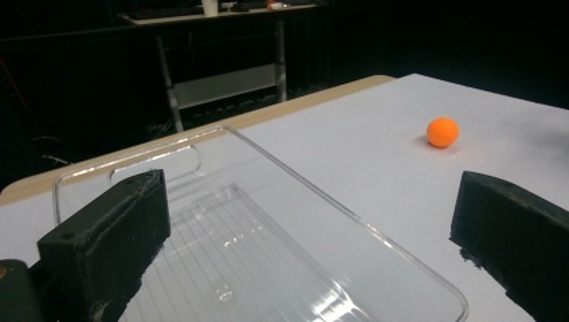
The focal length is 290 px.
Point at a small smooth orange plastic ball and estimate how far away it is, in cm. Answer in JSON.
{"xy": [443, 130], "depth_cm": 39.2}
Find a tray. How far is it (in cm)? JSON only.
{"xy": [271, 256], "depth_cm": 26.1}
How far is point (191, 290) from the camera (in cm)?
23.5
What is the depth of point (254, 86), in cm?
193.0
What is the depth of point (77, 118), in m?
1.306
